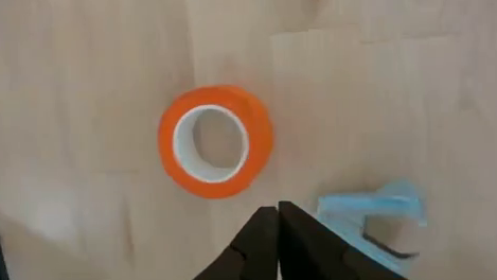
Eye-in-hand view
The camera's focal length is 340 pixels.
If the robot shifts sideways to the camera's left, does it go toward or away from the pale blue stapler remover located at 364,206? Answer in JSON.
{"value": "away from"}
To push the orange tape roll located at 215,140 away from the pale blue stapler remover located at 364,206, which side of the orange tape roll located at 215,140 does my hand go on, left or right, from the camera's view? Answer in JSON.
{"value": "right"}
